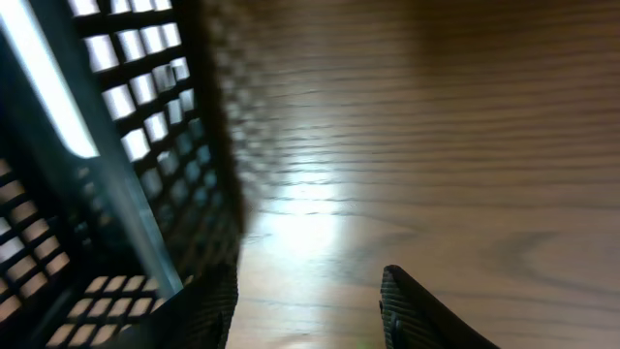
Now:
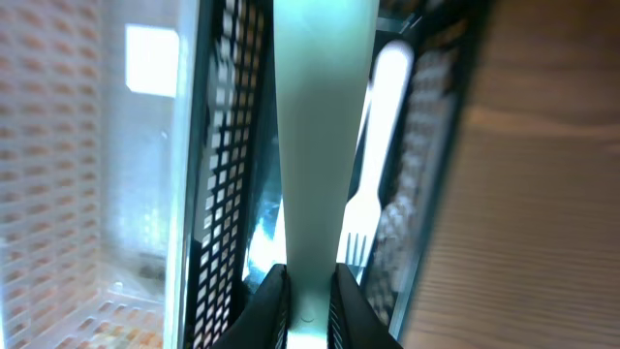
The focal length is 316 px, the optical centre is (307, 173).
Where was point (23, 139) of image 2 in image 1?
out of view
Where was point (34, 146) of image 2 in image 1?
out of view
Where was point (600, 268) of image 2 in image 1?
[561, 59]
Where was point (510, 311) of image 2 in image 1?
[423, 163]
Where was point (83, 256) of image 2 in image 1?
out of view
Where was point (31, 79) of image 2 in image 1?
out of view
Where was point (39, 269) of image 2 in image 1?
out of view
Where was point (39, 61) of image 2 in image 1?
out of view
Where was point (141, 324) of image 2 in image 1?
out of view
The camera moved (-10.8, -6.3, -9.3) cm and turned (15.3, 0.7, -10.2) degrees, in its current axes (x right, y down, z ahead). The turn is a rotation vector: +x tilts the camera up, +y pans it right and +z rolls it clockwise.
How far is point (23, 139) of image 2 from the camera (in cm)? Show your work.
Match in image 1: out of view, so can't triangulate
Estimated depth: about 19.4 cm
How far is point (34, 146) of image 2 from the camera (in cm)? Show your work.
Match in image 1: out of view, so can't triangulate
Estimated depth: about 20.1 cm
